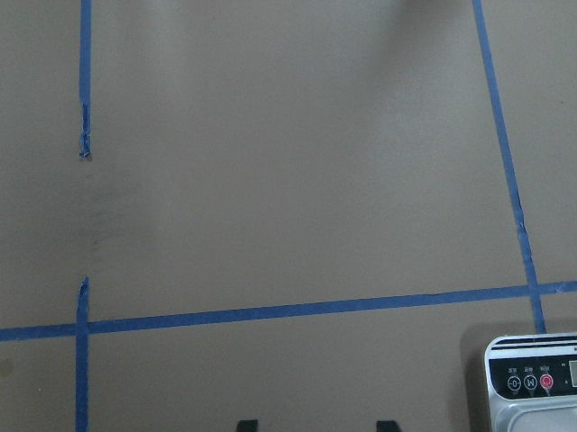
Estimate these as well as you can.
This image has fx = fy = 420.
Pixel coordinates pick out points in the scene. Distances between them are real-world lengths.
[request] distance the spot at pixel (383, 378) and the spot at pixel (556, 13)
[reply] about 42.9 cm
[request] what is distance of the spot at pixel (556, 13) to the camera
[reply] about 45.3 cm
[request] Report the depth value at the spot at pixel (215, 369).
[reply] about 35.0 cm
[request] Depth to the spot at pixel (126, 190), please.
[reply] about 37.3 cm
